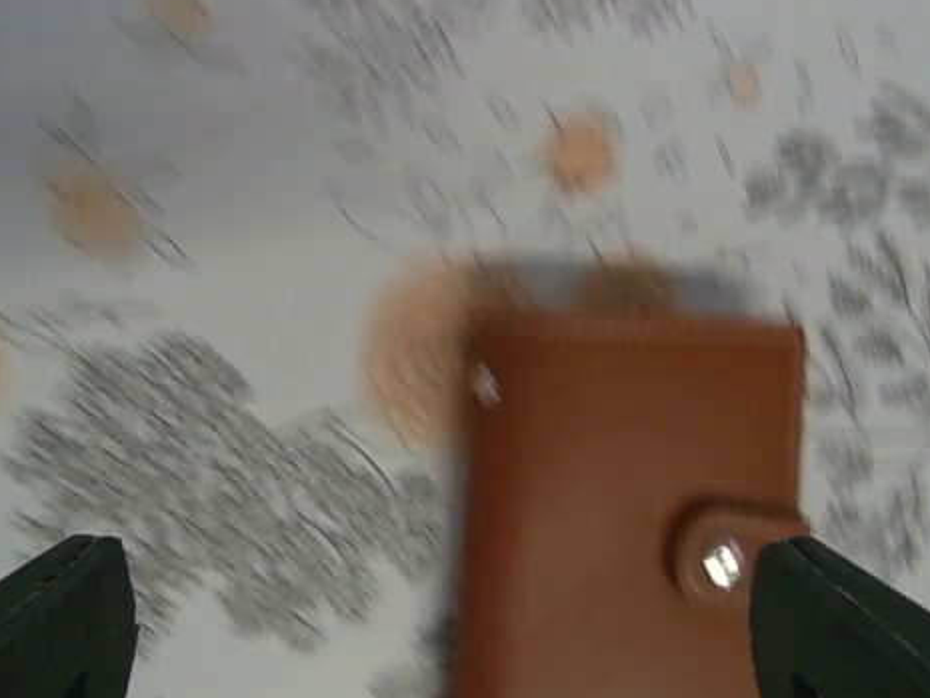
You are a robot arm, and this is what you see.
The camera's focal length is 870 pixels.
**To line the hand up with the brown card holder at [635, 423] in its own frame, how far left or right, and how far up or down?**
right by 4 centimeters, then down by 3 centimeters

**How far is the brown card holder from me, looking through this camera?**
18 centimeters

